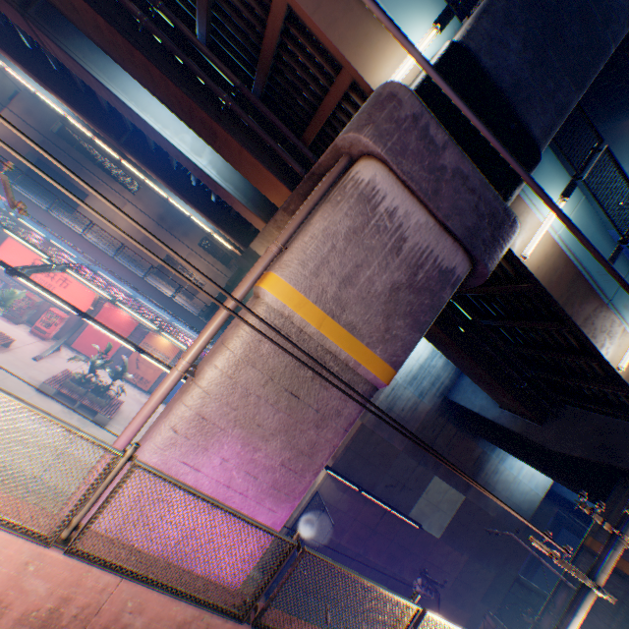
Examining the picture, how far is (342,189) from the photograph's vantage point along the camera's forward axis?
5.72 m

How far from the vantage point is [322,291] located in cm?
565

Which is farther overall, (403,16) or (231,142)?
(231,142)

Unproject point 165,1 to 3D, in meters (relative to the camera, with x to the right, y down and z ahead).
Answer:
(-3.83, -8.05, 8.09)

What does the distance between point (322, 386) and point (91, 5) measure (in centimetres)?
1064

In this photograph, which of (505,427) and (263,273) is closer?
(263,273)

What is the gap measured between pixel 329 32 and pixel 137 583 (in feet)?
30.0

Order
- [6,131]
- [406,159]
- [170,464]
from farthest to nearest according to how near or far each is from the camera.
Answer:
[6,131] > [406,159] > [170,464]

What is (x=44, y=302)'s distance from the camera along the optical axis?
881 inches

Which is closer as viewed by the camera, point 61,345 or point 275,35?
point 275,35

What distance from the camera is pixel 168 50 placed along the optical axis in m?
8.21

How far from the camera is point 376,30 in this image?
624 centimetres

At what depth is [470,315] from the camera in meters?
11.4

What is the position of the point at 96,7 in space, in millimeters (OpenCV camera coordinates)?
(-5327, -7515, 7695)

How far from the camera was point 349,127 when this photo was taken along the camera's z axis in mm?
5781

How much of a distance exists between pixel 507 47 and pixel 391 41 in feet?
7.67

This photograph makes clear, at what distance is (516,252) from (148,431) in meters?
9.12

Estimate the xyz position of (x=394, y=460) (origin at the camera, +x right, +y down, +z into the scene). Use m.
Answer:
(4.56, 8.31, 17.91)

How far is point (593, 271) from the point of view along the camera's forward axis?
8.56 meters

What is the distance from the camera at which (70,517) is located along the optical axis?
3393 millimetres

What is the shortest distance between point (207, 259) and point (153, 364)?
76.1ft

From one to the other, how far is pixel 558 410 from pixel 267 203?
15537 mm

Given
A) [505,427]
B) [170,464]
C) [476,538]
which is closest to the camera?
[170,464]
